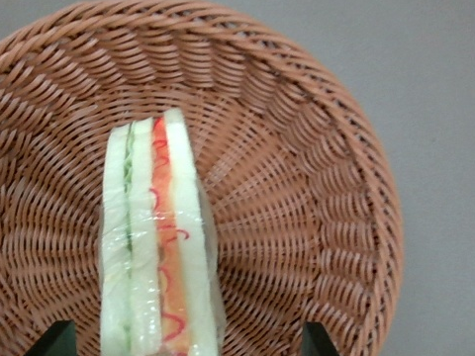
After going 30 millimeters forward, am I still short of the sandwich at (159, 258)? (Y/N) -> N
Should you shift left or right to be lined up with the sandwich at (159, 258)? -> Left
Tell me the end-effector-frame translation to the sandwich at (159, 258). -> Left by 15 millimeters; up by 26 millimeters; forward by 14 millimeters
